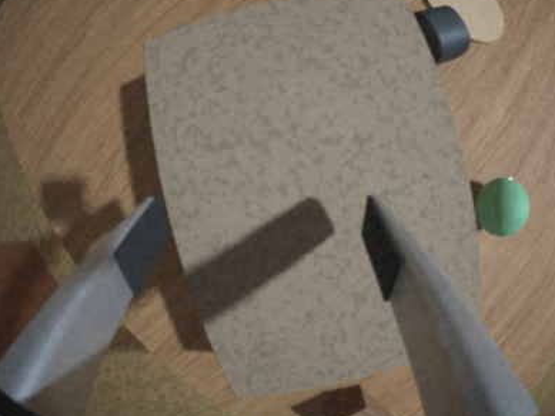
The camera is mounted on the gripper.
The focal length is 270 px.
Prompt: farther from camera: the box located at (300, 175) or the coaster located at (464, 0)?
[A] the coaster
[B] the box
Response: A

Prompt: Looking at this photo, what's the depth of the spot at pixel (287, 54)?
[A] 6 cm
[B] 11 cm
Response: B

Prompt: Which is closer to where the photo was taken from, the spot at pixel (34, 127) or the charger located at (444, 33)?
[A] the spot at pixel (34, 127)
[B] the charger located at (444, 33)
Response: B

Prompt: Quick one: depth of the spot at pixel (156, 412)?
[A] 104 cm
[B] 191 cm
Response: A

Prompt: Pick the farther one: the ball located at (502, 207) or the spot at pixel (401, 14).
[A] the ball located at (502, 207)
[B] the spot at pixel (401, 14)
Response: A

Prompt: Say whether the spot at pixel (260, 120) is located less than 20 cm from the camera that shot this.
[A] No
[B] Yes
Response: B

